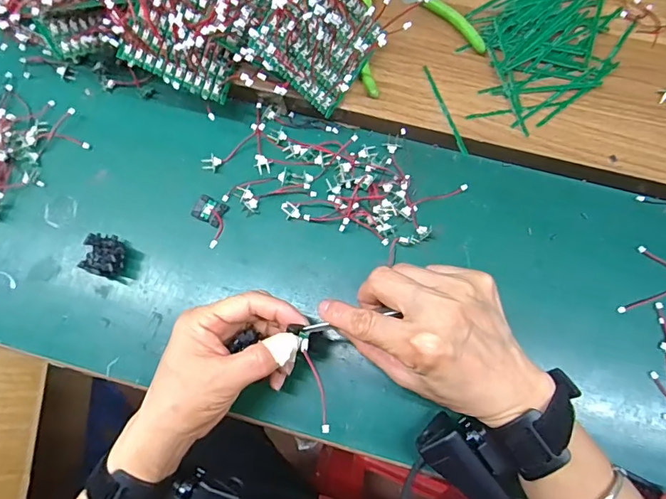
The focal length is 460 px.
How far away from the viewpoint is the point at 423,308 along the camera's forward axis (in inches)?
10.14

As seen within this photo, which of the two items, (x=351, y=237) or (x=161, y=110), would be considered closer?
(x=351, y=237)

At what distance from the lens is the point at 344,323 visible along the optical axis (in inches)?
11.20

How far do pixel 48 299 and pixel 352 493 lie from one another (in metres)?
0.51

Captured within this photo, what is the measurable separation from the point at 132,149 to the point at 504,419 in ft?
1.23

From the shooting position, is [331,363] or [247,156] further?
[247,156]

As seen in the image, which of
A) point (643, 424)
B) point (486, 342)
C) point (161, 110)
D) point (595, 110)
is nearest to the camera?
point (486, 342)

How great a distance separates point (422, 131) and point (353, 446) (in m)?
0.25

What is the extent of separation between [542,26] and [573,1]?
0.124ft

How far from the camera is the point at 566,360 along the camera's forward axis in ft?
1.12

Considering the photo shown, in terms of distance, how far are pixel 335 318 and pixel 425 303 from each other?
60 mm

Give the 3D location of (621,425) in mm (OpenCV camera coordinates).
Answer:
(213, 130, 327)

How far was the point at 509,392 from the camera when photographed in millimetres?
267

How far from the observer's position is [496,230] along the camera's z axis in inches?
14.68

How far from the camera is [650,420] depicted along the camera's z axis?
325 mm

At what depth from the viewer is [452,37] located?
392mm

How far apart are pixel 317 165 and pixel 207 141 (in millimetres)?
101

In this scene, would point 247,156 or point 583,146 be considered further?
point 247,156

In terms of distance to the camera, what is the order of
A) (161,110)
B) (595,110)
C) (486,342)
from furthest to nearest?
(161,110) > (595,110) > (486,342)

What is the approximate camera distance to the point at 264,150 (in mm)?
407

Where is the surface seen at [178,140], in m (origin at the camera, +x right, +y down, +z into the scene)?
(-0.136, -0.097, 0.422)

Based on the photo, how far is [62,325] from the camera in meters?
0.39

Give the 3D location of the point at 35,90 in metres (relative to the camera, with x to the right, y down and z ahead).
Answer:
(-0.278, -0.149, 0.455)
